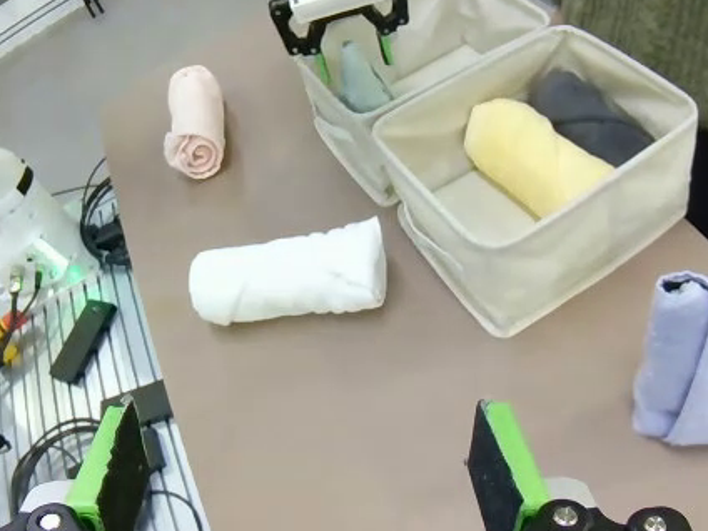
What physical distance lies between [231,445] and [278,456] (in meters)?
0.05

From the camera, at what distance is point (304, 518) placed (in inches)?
20.97

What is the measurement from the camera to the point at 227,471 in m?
0.58

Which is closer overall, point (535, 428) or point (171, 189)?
point (535, 428)

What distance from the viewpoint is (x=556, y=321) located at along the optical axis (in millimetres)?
587

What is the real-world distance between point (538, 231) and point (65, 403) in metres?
0.75

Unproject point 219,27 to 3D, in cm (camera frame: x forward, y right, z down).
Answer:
(294.0, -68.5, -124.5)

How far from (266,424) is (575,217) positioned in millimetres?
361

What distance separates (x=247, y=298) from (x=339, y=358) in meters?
0.12

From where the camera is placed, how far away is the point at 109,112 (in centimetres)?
105.5

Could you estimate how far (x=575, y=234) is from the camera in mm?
519

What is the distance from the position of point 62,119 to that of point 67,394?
8.038ft

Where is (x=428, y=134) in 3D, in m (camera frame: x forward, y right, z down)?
(0.656, 0.084, -0.144)

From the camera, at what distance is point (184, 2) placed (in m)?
3.26

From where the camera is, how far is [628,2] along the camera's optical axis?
610mm

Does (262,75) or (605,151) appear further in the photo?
(262,75)

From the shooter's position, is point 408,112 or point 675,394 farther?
point 408,112

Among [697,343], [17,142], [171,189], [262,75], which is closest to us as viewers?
[697,343]

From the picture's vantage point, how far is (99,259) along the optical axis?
101.0 cm

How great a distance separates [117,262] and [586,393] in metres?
0.80

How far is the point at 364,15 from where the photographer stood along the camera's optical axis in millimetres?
576

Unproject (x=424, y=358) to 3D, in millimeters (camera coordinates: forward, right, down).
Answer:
(602, 72, 93)

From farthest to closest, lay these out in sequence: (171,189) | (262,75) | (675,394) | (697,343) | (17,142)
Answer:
(17,142) > (262,75) > (171,189) > (675,394) > (697,343)
